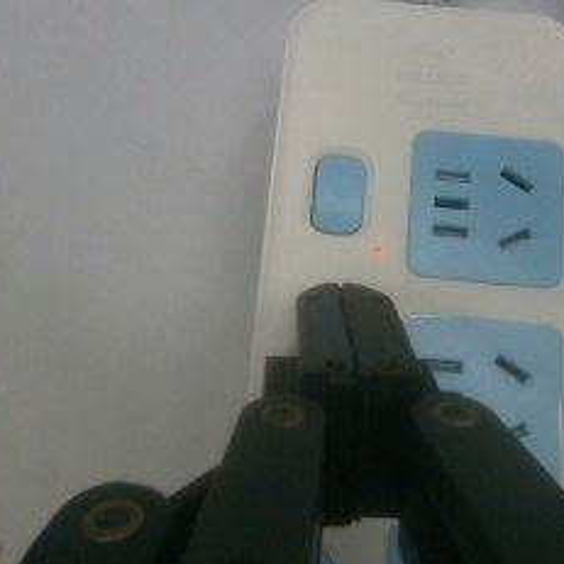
Input: If someone who confuses left with right were asked to point at the object on the left here, which would they point at, the blue switch at column 338, row 206 or the white power strip at column 423, row 206?
[A] the blue switch [B] the white power strip
Output: [B] the white power strip
Input: To approach the white power strip at column 423, row 206 from the side away from the blue switch at column 338, row 206, do I come in from the right or left, in the camera view?
[A] left [B] right
Output: [B] right
